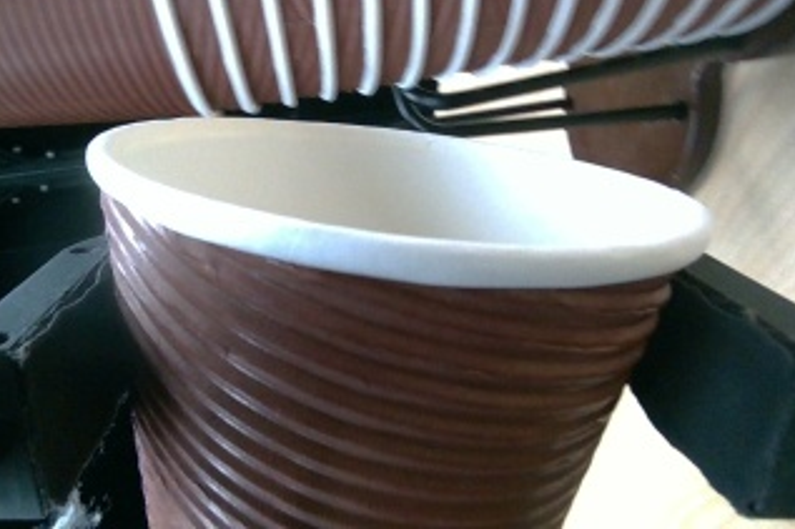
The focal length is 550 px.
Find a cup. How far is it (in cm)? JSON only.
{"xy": [387, 342], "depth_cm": 5.5}
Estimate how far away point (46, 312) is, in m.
0.070
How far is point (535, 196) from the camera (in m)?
0.124
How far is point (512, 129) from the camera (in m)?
0.223
